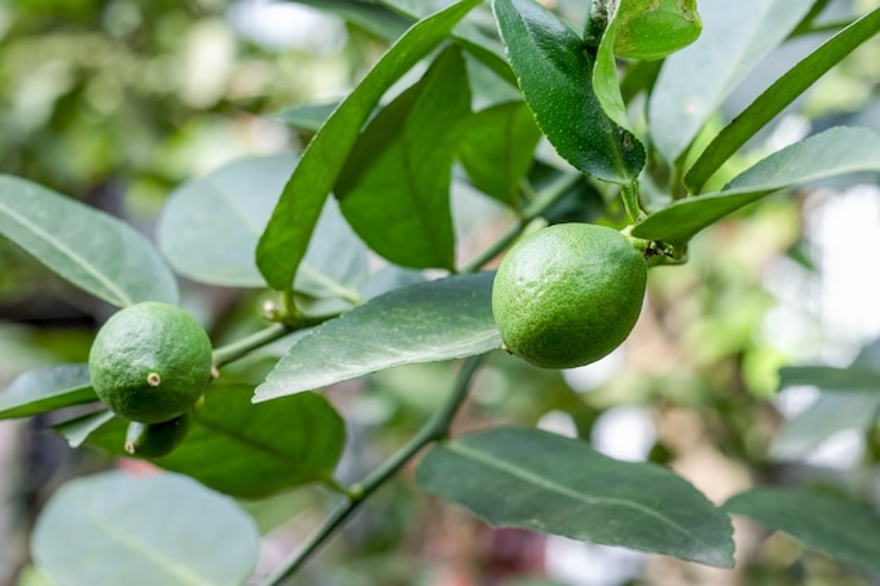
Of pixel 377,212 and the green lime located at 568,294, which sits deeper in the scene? pixel 377,212
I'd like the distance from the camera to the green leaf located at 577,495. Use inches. 17.9 inches
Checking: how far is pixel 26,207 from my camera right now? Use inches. 18.8 inches
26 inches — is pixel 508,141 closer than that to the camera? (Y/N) Y
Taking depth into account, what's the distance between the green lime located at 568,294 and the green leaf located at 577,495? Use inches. 4.4 inches
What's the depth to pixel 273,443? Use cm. 51.9 centimetres
